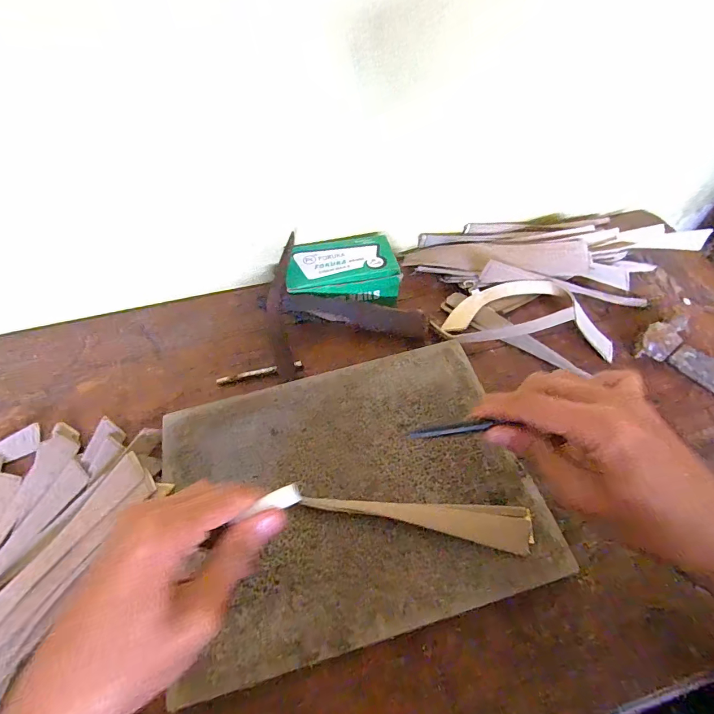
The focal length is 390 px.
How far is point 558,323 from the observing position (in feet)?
1.36

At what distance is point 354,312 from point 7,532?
34.5cm

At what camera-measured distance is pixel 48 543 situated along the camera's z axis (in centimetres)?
29.2

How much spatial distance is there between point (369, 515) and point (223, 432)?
14.5 centimetres

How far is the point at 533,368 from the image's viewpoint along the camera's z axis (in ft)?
1.34

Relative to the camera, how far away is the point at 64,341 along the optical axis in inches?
16.90

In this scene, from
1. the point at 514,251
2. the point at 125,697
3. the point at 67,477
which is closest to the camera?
the point at 125,697

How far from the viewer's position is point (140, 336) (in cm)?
43.1

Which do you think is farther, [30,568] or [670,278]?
[670,278]

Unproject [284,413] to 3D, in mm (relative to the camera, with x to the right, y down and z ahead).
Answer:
(-67, 52, 359)

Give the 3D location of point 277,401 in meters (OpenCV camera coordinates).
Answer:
(-0.075, 0.042, 0.365)

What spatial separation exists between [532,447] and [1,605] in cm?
36.3

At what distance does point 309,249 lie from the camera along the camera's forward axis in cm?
44.0

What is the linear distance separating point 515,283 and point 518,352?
3.24 inches

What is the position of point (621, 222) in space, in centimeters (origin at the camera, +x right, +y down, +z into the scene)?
(36.3, -18.4, 53.7)

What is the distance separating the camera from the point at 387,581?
0.28m

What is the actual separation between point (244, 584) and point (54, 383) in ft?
0.95

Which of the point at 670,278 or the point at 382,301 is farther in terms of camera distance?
the point at 670,278

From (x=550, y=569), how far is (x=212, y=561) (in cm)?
24.1

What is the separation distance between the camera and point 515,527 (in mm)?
299

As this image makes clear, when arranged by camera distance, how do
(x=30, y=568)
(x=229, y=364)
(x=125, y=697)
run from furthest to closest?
(x=229, y=364) → (x=30, y=568) → (x=125, y=697)

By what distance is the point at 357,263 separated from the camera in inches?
16.50

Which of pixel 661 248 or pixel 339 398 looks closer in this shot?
pixel 339 398
